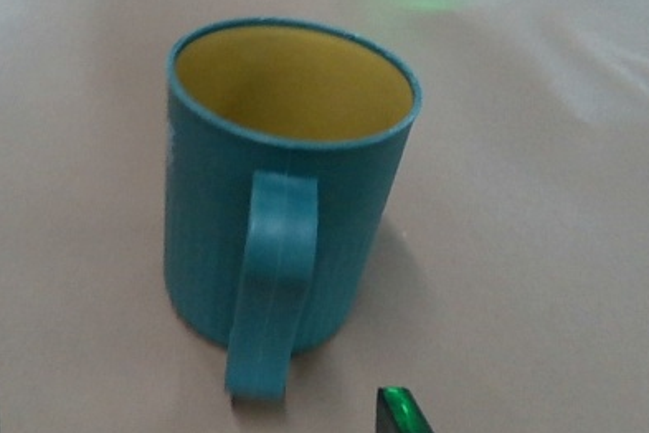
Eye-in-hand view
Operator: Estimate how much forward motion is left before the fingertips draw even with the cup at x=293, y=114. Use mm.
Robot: 83
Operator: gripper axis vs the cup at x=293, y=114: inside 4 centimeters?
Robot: Nope.
